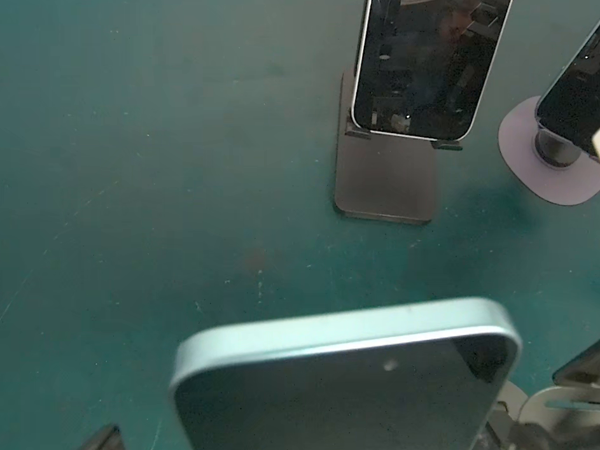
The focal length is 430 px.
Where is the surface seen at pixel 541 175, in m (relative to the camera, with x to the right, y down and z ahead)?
(0.178, -0.035, 0.307)

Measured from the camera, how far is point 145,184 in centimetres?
29.7

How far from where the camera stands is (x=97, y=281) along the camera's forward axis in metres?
0.274

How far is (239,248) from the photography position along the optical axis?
0.284 meters

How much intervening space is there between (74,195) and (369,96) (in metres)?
0.203

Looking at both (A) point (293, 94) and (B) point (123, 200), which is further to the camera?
(A) point (293, 94)

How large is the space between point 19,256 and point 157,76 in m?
0.149

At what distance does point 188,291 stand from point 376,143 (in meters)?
0.159

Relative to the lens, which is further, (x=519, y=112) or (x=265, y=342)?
(x=519, y=112)

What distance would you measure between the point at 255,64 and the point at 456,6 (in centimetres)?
16.8

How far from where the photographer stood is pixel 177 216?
0.950 ft

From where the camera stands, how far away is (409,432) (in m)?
0.105

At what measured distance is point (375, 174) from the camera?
29.8 cm

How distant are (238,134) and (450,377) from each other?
0.252m

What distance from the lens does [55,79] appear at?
32.2 cm

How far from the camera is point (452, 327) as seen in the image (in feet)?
0.262

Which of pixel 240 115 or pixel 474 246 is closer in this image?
pixel 474 246

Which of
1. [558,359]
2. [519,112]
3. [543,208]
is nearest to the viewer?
[558,359]

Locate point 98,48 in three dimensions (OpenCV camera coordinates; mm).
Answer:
(-155, -128, 333)

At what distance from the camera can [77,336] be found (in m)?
0.263

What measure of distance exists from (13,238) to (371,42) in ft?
0.815

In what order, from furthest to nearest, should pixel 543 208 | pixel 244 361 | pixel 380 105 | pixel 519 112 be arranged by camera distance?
1. pixel 519 112
2. pixel 543 208
3. pixel 380 105
4. pixel 244 361

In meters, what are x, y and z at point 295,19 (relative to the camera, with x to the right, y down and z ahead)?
(-0.003, -0.159, 0.349)
